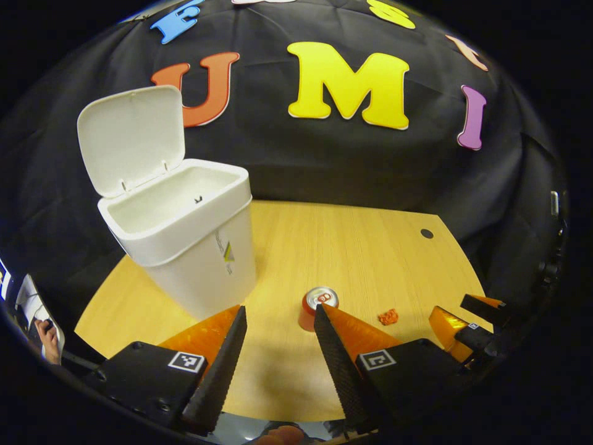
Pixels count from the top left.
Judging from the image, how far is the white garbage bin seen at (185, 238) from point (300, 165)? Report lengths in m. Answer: About 0.432 meters
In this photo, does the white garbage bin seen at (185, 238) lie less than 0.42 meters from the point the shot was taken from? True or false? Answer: True
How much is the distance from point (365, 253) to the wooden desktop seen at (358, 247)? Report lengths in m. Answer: About 0.030 meters
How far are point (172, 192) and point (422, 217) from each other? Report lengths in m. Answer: About 0.797 meters
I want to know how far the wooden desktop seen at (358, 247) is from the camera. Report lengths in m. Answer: About 0.528 meters
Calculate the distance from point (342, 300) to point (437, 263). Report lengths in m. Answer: About 0.343 meters
